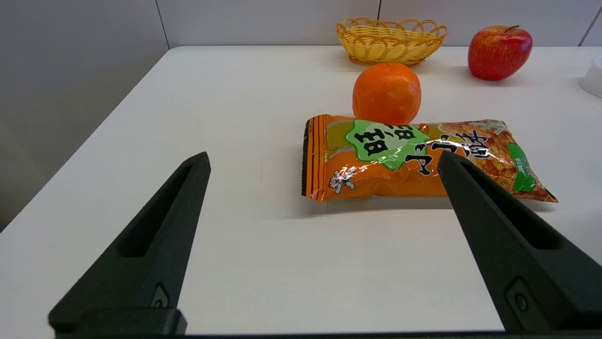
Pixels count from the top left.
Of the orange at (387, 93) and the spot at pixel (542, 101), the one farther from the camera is the spot at pixel (542, 101).
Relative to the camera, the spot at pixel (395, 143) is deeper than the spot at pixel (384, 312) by 0.063 metres.
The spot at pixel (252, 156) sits 0.327 metres from the camera.
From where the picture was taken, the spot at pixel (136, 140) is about 0.351 metres away.
